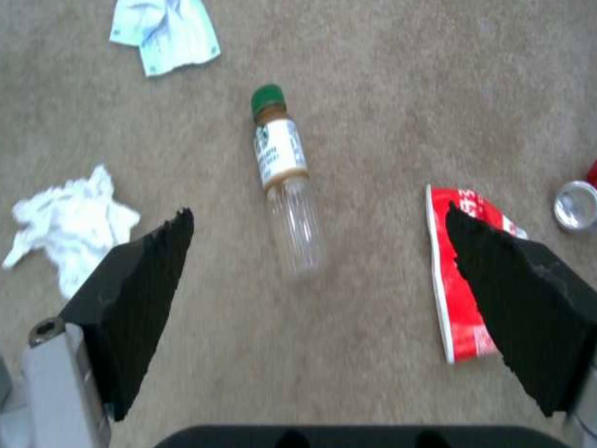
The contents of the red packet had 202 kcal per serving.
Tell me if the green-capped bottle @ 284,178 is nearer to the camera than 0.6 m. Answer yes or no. yes
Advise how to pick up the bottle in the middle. Grip it gently but firmly across its sides near the label, since it may be breakable.
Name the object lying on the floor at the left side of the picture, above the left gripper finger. a crumpled white tissue
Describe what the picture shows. A gripper with two black fingers hovers over a brown floor scattered with a green-capped bottle, a crumpled white tissue, a red packet, a pale crumpled piece of litter and a partly visible red and silvery object.
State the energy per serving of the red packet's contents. 202 kcal
